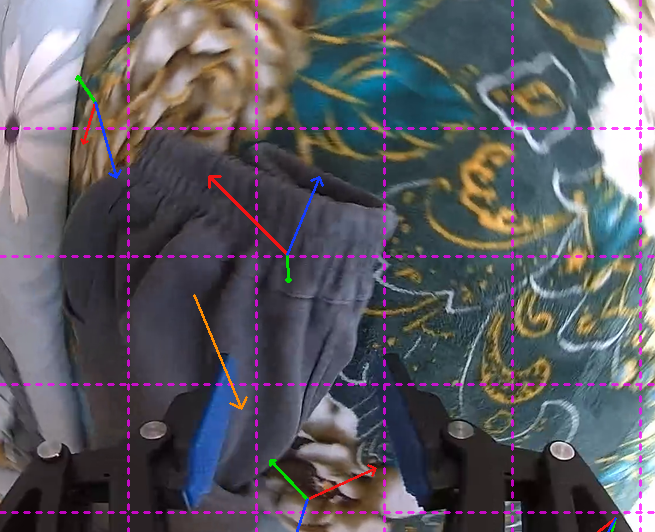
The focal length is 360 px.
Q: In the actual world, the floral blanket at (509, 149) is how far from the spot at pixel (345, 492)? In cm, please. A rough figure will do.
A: about 25cm
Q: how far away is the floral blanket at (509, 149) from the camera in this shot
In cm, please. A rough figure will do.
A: about 16cm
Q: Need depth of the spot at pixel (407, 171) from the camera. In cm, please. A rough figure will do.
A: about 17cm
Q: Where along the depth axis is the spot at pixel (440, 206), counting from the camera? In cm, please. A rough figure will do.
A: about 17cm
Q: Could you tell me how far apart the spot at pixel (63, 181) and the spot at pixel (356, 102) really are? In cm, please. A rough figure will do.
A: about 27cm
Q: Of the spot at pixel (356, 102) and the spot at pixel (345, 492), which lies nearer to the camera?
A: the spot at pixel (356, 102)
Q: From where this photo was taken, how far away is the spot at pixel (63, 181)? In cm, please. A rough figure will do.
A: about 26cm
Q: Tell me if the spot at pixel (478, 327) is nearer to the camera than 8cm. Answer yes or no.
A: no
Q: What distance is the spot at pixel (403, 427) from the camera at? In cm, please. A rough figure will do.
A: about 9cm
